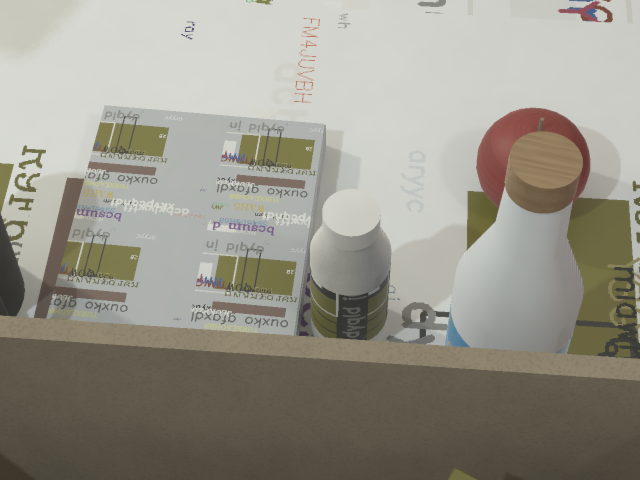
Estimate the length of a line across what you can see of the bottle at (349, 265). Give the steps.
Physical size ≈ 4.2 cm
Edges: (310, 265), (390, 265)
Size in pixels = 390 − 310 = 80 px
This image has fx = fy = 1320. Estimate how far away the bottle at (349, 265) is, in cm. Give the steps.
Depth = focal length × physical size ÷ size in pixels = 1320 × 4.2 ÷ 80 = 69.3 cm
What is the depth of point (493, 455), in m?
0.616
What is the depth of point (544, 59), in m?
0.882
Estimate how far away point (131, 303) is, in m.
0.748
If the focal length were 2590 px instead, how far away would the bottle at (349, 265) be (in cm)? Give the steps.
Depth = focal length × physical size ÷ size in pixels = 2590 × 4.2 ÷ 80 = 136.0 cm
